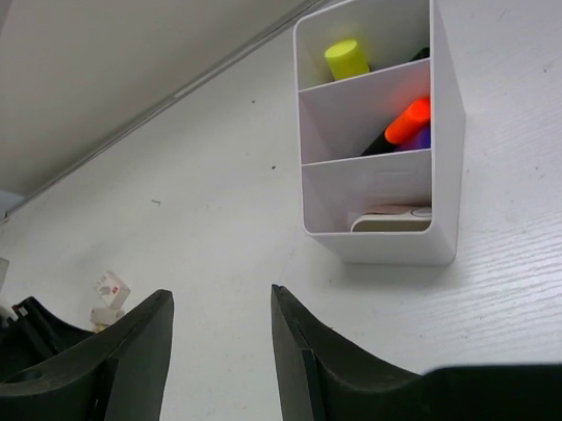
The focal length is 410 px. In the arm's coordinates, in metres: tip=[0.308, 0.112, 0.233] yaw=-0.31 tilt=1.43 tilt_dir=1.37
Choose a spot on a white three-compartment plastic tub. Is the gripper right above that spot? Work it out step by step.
White three-compartment plastic tub: pixel (449, 126)
Going straight down, the gripper lands at: (406, 383)
Gap right in the picture ~ 0.083 m
Gap up in the picture ~ 0.153 m
Picture right, in the arm's axes = (cos(yaw), sin(yaw)) = (cos(-0.31), sin(-0.31)) = (0.952, -0.305)
Picture up, in the arm's axes = (-sin(yaw), cos(yaw)) = (0.305, 0.952)
Move = gap right * picture right + gap up * picture up = 0.083 * (0.952, -0.305) + 0.153 * (0.305, 0.952) = (0.126, 0.120) m
Goal = tip + move = (0.308, 0.112) + (0.126, 0.120) = (0.434, 0.232) m
Distance to move = sqrt(0.126**2 + 0.120**2) = 0.174 m
Lined up (within 0.02 m)? 0.174 >= 0.02, so no
